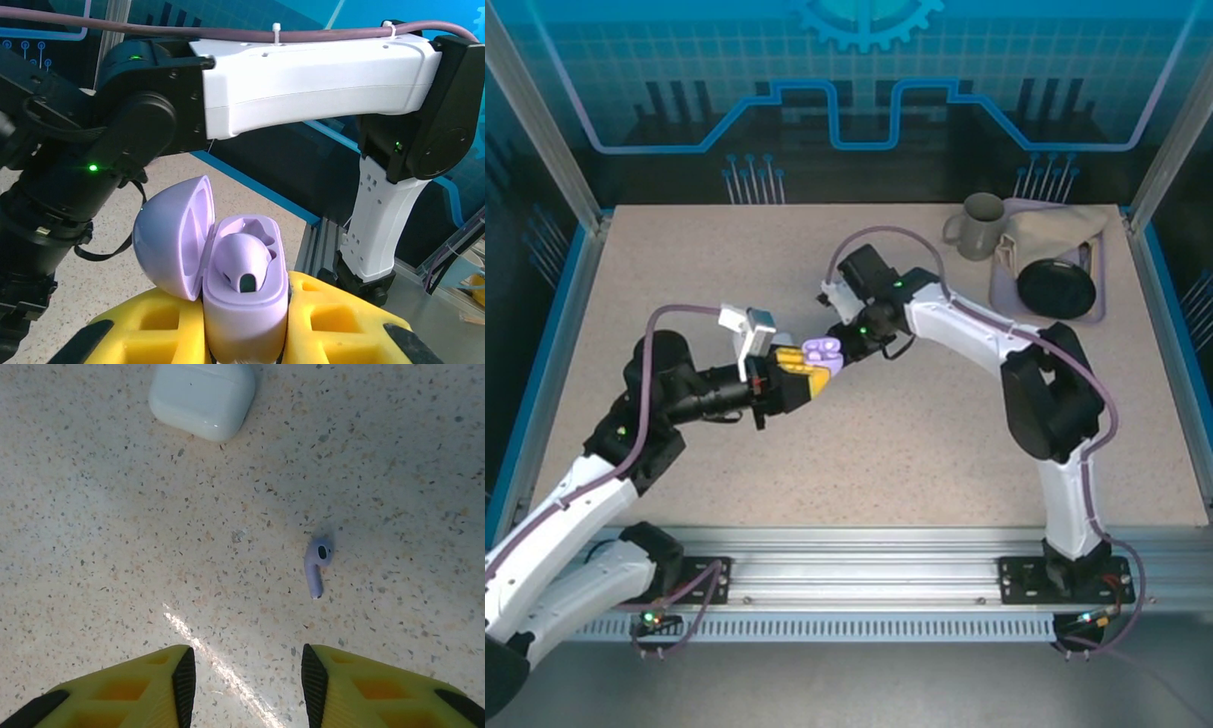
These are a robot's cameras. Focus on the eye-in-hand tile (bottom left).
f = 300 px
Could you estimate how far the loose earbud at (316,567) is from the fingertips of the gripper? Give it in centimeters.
about 8.0 cm

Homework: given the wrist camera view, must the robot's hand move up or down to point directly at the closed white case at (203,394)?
up

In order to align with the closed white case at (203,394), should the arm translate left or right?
left

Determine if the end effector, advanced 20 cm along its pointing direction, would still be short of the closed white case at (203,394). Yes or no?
no

